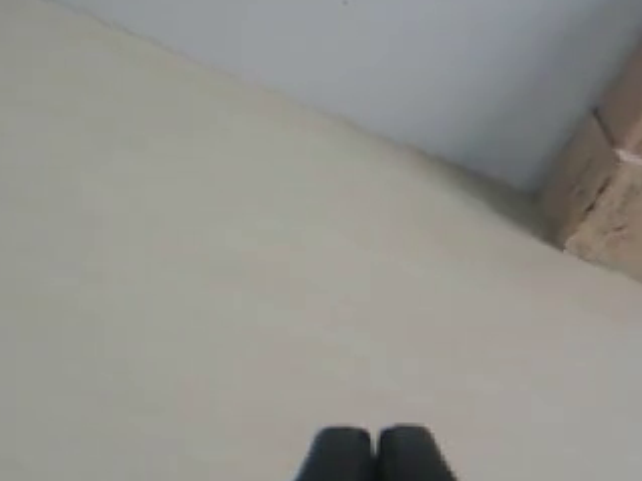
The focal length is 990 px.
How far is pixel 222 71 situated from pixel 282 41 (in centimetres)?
4.6

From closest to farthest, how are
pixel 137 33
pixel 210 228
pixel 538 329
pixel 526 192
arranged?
pixel 210 228
pixel 538 329
pixel 137 33
pixel 526 192

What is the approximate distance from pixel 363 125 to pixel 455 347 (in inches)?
8.77

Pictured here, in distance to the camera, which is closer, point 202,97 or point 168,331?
point 168,331

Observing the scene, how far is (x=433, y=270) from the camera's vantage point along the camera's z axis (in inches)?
22.58

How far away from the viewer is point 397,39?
0.653 m

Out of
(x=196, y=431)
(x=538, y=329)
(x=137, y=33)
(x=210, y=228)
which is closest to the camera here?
(x=196, y=431)

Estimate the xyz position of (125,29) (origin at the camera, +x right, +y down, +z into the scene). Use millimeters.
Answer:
(-126, -137, 650)

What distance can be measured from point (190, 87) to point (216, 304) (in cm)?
21.2

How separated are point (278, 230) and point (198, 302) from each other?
3.67 inches

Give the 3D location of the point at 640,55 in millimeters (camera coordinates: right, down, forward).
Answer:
(212, -123, 647)

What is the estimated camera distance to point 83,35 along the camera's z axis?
24.56 inches

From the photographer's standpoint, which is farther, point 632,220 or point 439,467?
point 632,220

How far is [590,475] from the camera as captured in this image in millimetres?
474

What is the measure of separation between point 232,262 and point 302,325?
50 mm

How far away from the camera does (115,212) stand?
1.603ft

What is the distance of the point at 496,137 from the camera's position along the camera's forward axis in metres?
0.695

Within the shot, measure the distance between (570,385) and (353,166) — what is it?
20.1cm

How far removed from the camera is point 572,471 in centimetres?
46.9

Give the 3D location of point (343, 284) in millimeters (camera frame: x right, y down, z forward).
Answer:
(12, 23, 521)

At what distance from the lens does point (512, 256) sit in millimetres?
631

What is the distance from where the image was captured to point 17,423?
1.184 feet

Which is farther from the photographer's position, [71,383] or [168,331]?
[168,331]
